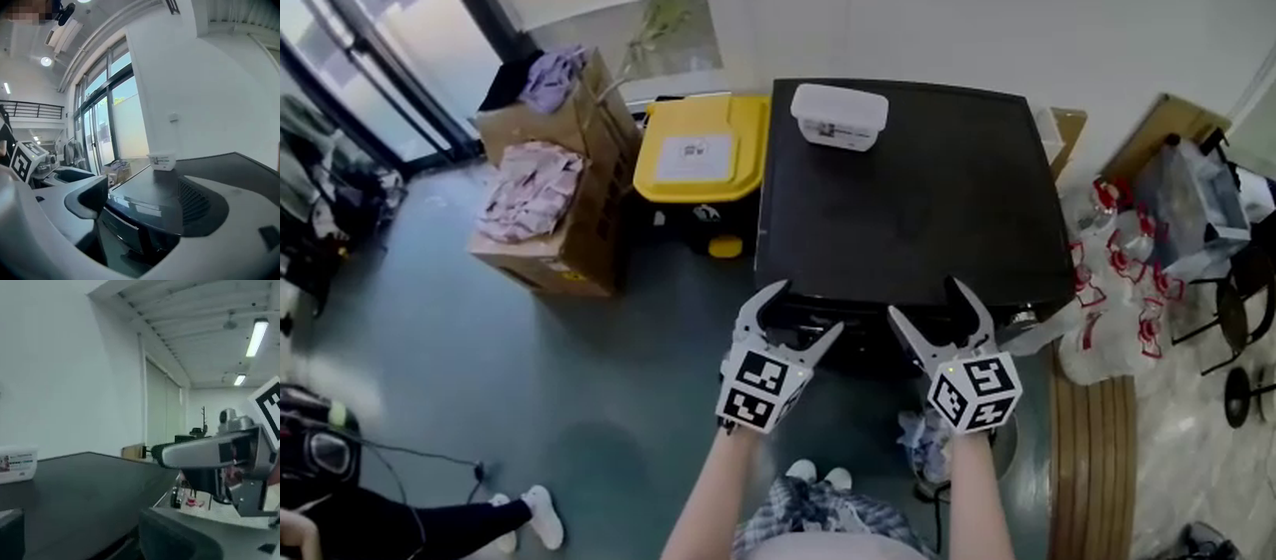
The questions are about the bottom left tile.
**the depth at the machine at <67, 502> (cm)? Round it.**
Depth: 25 cm.

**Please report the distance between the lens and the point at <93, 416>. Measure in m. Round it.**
About 1.37 m from the camera.

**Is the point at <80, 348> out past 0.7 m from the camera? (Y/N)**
Y

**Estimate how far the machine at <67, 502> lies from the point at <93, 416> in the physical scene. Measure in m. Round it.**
I'd say 1.17 m.

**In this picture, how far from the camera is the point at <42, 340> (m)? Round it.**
About 0.87 m.

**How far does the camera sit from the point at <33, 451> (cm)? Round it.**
32 cm, roughly.

